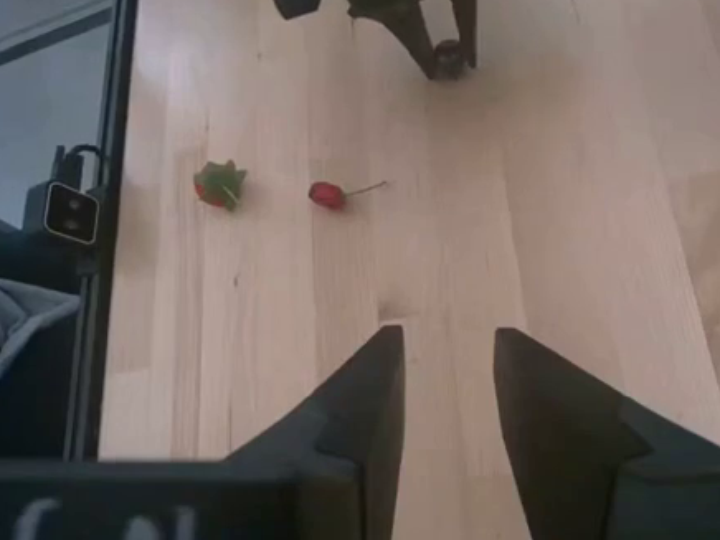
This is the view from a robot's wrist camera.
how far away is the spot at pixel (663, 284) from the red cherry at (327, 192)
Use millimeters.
219
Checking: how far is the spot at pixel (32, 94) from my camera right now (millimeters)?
1977
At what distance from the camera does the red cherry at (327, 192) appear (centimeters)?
37.2
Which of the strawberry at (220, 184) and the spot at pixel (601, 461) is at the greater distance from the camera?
strawberry at (220, 184)
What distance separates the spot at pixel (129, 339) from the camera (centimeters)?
43.2
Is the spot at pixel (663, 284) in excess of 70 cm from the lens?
no
